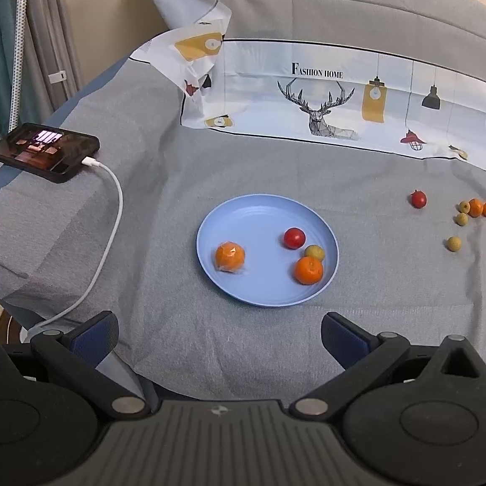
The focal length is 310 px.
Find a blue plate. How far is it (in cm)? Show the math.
Position in the image: (252, 219)
Edges: (196, 250), (339, 250)
Size in the image = 339 - 196 = 143 px
Real size: about 19.6 cm
Depth = focal length * real size / size in the image = 310 * 19.6 / 143 = 42.5 cm
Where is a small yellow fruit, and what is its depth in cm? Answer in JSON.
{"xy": [315, 252], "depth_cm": 40.8}
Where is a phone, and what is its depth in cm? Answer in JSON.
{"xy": [45, 152], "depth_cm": 31.7}
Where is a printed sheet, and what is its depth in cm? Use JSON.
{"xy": [357, 97], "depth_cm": 66.3}
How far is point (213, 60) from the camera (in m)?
0.64
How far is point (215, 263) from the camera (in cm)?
41.2
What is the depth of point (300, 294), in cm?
38.6
